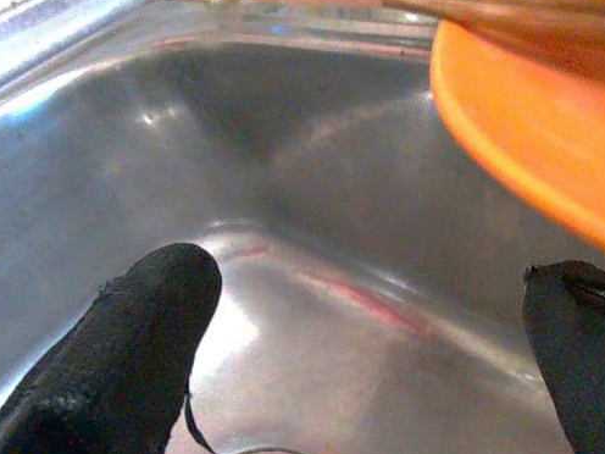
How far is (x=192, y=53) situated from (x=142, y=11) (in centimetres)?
8.6

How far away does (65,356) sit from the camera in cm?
6.6

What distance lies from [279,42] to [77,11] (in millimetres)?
174

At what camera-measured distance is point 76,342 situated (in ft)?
0.225

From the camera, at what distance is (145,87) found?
0.910 feet

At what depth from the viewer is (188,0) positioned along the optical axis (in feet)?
1.014

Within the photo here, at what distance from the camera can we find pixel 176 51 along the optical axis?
0.874 feet

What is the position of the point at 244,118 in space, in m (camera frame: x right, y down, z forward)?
(-0.031, -0.058, 0.269)

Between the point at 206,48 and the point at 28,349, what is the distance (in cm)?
20.4

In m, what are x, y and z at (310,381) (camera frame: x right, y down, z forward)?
(0.005, 0.088, 0.281)

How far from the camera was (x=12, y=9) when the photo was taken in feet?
1.075

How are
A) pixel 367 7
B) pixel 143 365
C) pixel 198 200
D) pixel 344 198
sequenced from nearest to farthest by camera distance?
pixel 143 365 → pixel 367 7 → pixel 344 198 → pixel 198 200

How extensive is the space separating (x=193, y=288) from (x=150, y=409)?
2.3 cm

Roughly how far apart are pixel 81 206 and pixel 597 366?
0.937 feet

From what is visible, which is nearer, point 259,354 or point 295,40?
point 295,40

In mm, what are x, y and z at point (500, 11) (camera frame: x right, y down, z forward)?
(53, -58, 131)

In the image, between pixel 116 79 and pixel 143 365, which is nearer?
pixel 143 365

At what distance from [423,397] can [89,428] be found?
222mm

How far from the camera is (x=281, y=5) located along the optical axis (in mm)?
258

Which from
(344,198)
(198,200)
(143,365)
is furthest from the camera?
(198,200)

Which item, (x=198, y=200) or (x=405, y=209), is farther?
(x=198, y=200)

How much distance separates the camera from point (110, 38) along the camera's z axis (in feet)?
0.979

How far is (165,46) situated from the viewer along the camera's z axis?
0.269 meters
